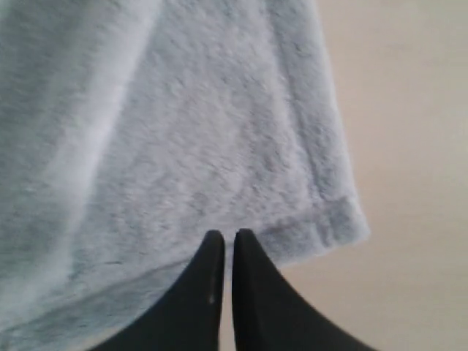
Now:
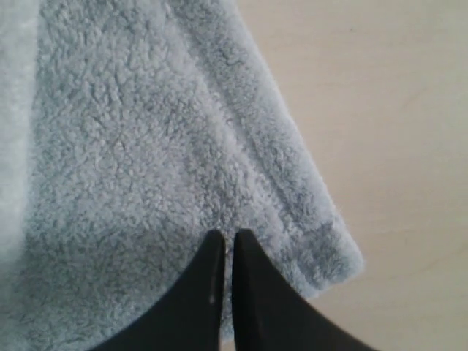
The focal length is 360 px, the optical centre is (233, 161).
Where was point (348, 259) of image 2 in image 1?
[357, 227]
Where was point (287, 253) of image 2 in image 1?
[307, 215]
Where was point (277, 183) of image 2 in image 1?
[312, 158]
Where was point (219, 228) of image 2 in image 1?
[255, 187]
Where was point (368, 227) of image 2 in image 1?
[375, 207]
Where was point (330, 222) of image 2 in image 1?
[347, 197]
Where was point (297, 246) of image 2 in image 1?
[317, 211]
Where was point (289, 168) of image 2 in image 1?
[326, 147]
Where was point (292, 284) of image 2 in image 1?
[308, 243]
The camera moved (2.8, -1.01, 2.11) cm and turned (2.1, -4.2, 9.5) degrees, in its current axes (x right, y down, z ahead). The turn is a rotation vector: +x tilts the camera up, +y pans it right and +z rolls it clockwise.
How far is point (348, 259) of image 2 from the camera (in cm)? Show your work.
In image 1: (357, 227)
Lens distortion: small
Corrected for the turn = (357, 227) rotated by (-2.1, 4.2, -9.5) degrees = (399, 218)
Parallax in x = 399 − 348 = 51 px
Pixels from centre = 399 − 233 = 166 px
Depth = (focal length × move right − pixels from centre × move ahead) ÷ parallax = (360 × 2.8 − 166 × 2.11) ÷ 51 = (1008 − 350.26) ÷ 51 = 657.74 ÷ 51 = 12.9 cm
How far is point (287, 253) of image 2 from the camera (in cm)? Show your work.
In image 1: (307, 215)
Lens distortion: small
Corrected for the turn = (307, 215) rotated by (-2.1, 4.2, -9.5) degrees = (345, 214)
Parallax in x = 345 − 287 = 58 px
Pixels from centre = 345 − 233 = 112 px
Depth = (focal length × move right − pixels from centre × move ahead) ÷ parallax = (360 × 2.8 − 112 × 2.11) ÷ 58 = (1008 − 236.32) ÷ 58 = 771.68 ÷ 58 = 13.3 cm
